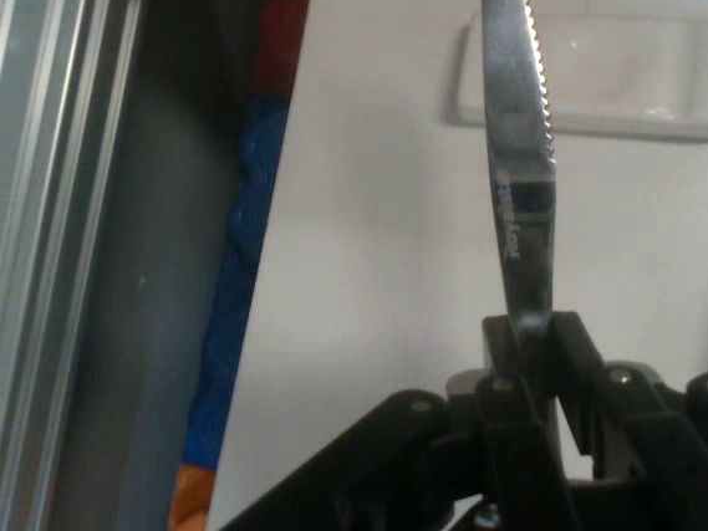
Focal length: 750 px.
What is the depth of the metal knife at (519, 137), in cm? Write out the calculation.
Physical span ≈ 1.3 cm
Edges: (488, 140), (550, 135)
Span in pixels = √((550 - 488)² + (140 - 135)²) = 62 px
Depth = focal length × physical span / span in pixels = 750 × 1.3 / 62 = 15.7 cm
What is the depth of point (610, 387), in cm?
13.4
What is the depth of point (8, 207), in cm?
38.2
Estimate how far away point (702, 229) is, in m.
0.283
